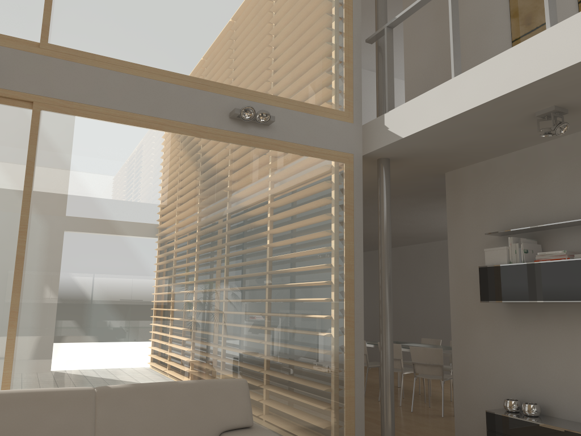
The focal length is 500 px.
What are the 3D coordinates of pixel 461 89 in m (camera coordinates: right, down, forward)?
(1.26, -0.95, 3.70)

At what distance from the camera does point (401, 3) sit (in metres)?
6.88

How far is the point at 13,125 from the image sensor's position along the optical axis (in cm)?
342

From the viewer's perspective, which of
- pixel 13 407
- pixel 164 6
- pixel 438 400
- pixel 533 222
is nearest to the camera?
pixel 13 407

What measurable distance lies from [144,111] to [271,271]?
1.60 metres

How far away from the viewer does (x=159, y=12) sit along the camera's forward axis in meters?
4.01

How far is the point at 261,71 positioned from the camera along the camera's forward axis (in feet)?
14.3

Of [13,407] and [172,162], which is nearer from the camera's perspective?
[13,407]

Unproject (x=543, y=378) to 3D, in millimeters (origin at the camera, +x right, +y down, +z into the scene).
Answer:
(2056, 1304, 4093)

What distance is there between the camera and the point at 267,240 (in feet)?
13.6

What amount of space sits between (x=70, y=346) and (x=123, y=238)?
800 millimetres

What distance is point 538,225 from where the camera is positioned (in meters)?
4.26

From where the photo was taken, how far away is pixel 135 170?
374cm

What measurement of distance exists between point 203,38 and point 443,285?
780cm

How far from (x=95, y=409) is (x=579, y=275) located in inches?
129

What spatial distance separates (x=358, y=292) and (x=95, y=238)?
2264 millimetres

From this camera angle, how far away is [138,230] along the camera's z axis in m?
3.68

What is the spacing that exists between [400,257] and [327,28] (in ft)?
25.0

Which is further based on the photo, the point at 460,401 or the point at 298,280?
the point at 460,401

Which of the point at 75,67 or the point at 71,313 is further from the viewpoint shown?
the point at 75,67

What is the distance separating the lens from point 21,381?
126 inches

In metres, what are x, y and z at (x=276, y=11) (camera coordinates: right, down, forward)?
(-0.13, -1.86, 4.53)

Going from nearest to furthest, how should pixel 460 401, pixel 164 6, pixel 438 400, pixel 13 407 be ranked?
pixel 13 407, pixel 164 6, pixel 460 401, pixel 438 400
